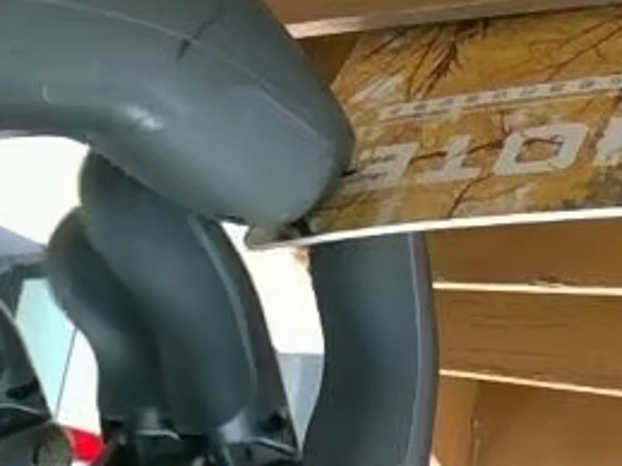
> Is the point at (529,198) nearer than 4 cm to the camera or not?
No.
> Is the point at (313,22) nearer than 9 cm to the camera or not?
No.
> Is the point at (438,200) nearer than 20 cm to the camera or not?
Yes.
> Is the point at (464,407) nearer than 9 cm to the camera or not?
No.
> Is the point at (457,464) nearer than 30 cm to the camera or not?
Yes.
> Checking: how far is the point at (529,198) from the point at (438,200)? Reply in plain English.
Going straight from the point at (529,198) to the point at (438,200) covers 0.4 in.
